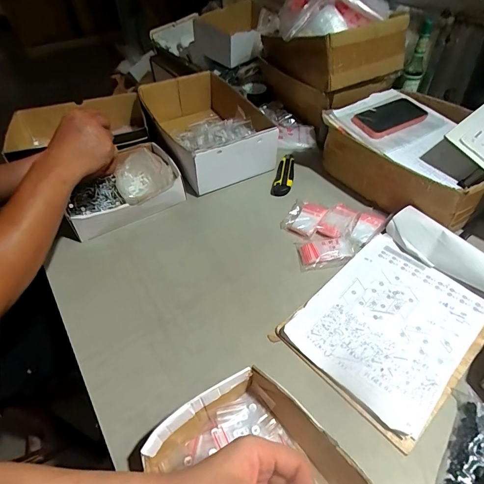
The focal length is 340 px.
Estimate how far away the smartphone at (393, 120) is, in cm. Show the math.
Edge pixels: (360, 130), (420, 106)
Actual size across the line of sight ≈ 13.0 cm
Size in pixels = sqrt((420 - 360)^2 + (130 - 106)^2) = 65 px
Depth = focal length * actual size / size in pixels = 340 * 13.0 / 65 = 68.0 cm
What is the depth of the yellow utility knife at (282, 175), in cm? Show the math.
Edge pixels: (291, 154), (278, 196)
Actual size across the line of sight ≈ 10.0 cm
Size in pixels = sqrt((291 - 278)^2 + (196 - 154)^2) = 44 px
Depth = focal length * actual size / size in pixels = 340 * 10.0 / 44 = 77.3 cm
